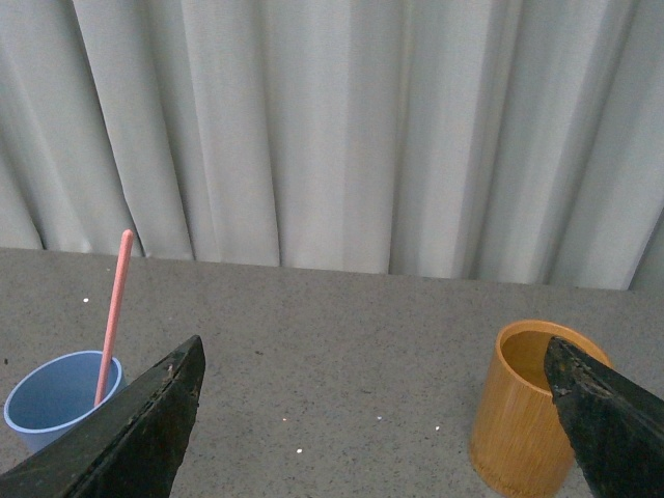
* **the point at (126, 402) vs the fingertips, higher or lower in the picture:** lower
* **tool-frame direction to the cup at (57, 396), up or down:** down
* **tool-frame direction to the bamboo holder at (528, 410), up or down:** down
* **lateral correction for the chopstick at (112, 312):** left
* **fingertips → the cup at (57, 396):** 358 mm
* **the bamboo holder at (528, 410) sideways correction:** right by 130 mm
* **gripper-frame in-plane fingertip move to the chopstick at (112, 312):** left by 186 mm, down by 138 mm
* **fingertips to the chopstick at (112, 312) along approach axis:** 187 mm
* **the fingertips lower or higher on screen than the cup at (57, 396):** higher
